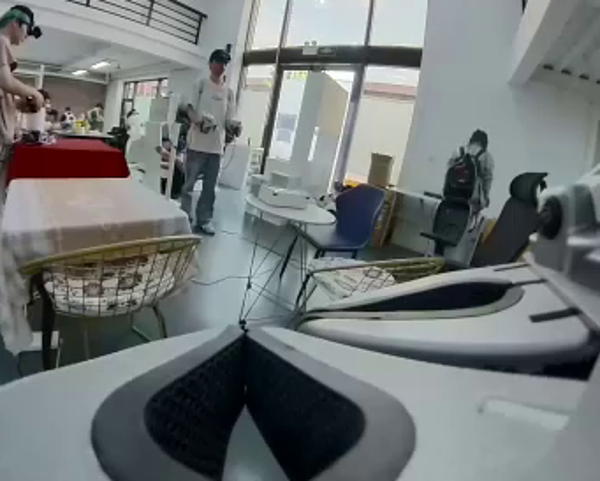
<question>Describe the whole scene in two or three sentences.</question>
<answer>A bright, high-ceilinged room holds several chairs, a small round white table and tables covered with cloths, one of them red. A few people are standing around, including one in a cap near the tall windows and one wearing a backpack by the wall on the right. Dark-padded gripper jaws and pale equipment fill the foreground.</answer>
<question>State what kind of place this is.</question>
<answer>It is a large indoor workspace with white walls and tall windows.</answer>
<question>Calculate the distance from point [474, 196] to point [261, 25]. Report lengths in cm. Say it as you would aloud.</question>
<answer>Five hundred three centimetres</answer>
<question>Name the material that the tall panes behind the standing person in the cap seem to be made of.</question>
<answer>Glass</answer>
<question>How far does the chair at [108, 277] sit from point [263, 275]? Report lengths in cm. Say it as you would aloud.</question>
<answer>One hundred thirty-five centimetres</answer>
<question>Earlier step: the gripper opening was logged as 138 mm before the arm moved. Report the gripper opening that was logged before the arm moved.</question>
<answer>138 mm</answer>
